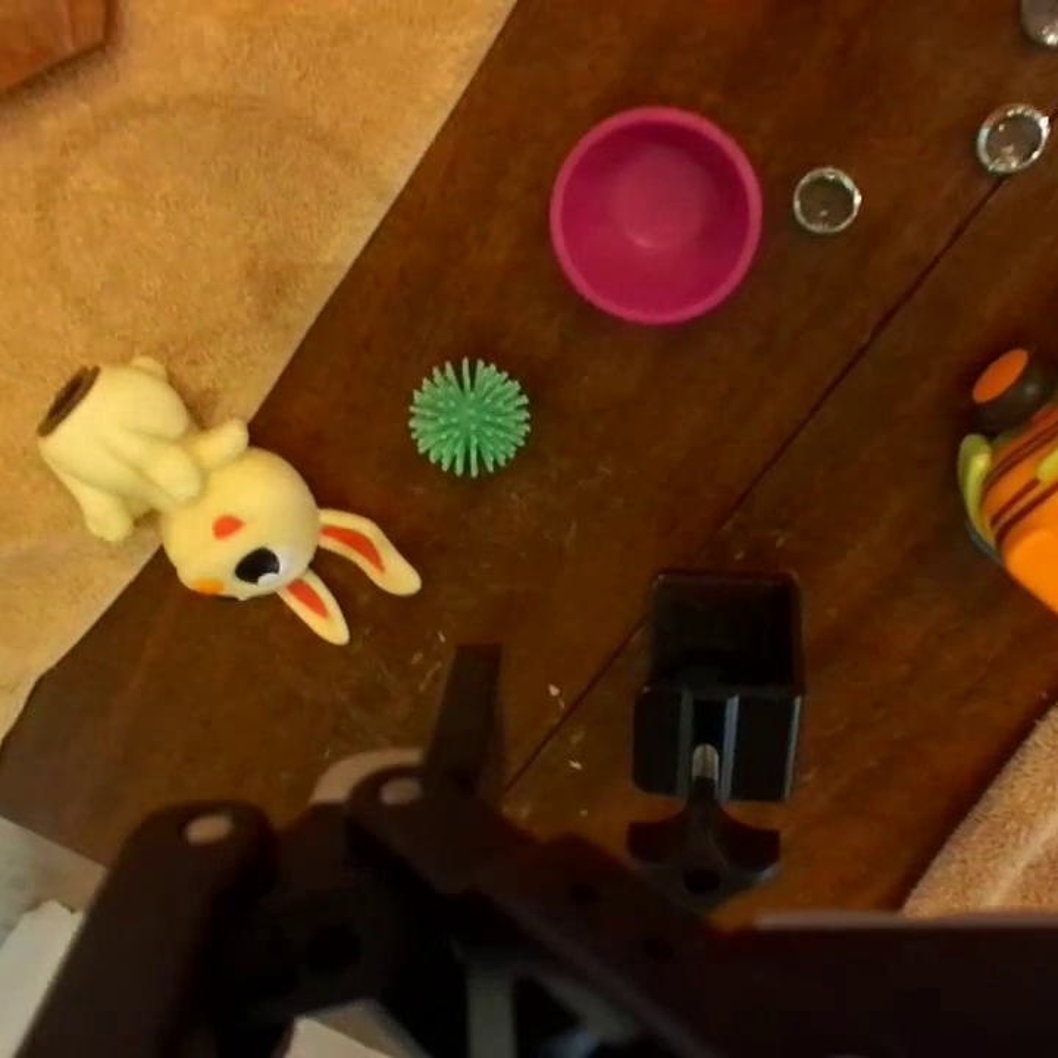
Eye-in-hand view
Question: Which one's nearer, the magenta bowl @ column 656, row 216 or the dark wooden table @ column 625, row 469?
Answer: It looks like the magenta bowl is nearer.

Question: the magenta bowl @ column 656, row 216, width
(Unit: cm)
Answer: 6.0 centimetres, roughly.

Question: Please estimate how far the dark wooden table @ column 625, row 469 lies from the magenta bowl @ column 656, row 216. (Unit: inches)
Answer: About 3.6 inches.

